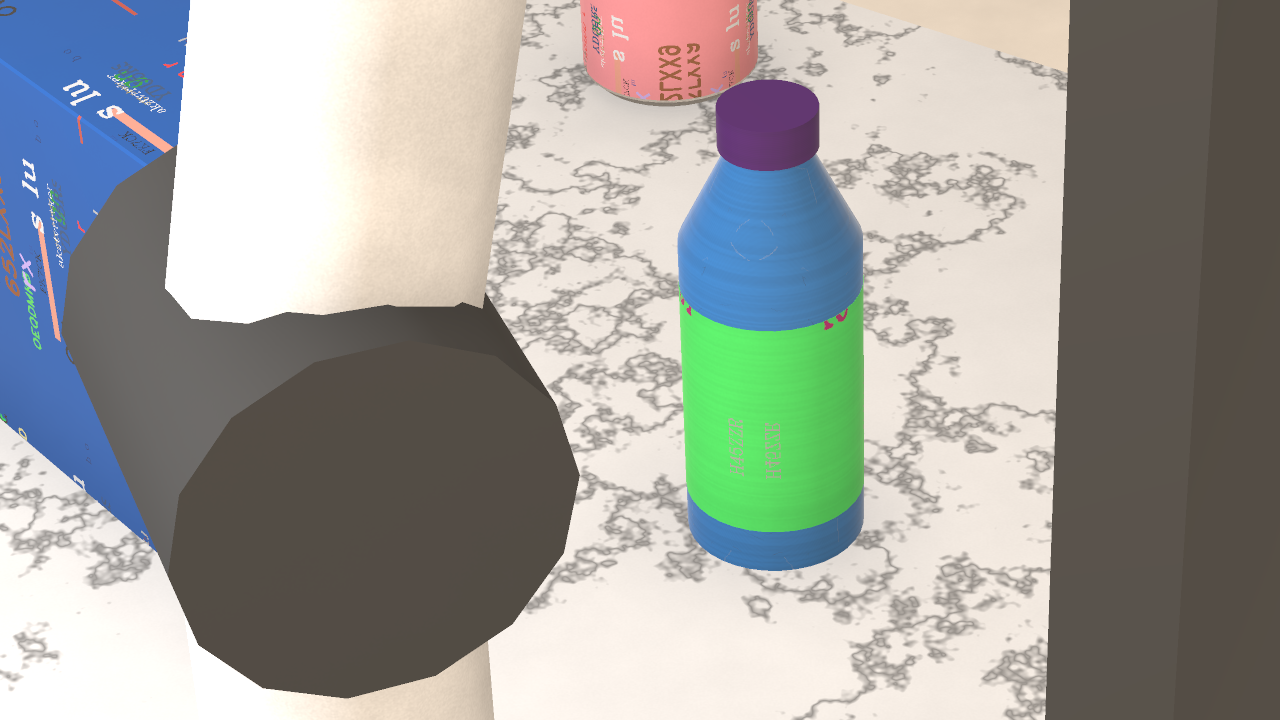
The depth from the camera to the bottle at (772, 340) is one hundred three centimetres.
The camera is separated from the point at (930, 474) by one hundred twelve centimetres.
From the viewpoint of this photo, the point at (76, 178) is one hundred four centimetres away.
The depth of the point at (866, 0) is three hundred one centimetres.
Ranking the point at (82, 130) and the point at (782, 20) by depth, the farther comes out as the point at (782, 20).
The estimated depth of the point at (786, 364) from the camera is one hundred four centimetres.
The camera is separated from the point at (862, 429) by one hundred eight centimetres.
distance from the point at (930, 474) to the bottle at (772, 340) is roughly eleven centimetres
